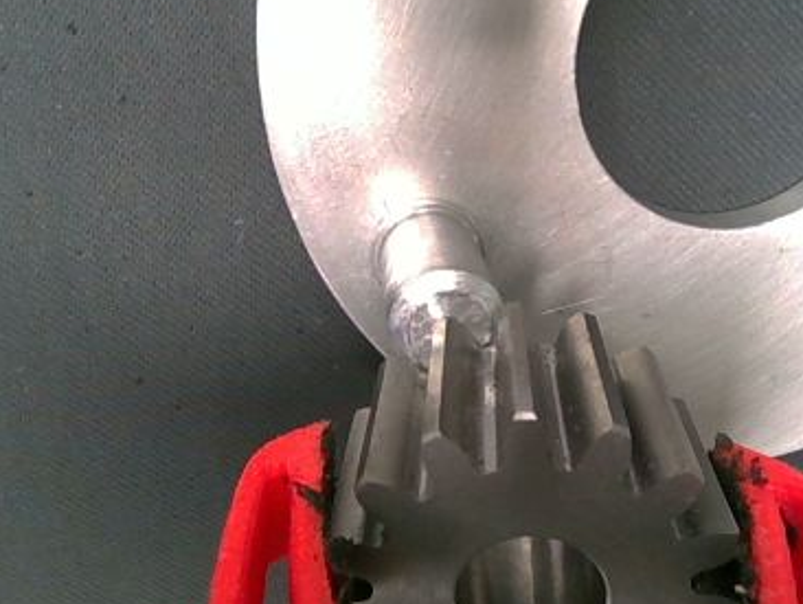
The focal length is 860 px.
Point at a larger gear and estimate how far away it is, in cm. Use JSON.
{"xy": [529, 515], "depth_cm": 7.8}
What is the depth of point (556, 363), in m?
0.089
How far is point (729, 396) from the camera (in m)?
0.142
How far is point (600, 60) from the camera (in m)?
0.126
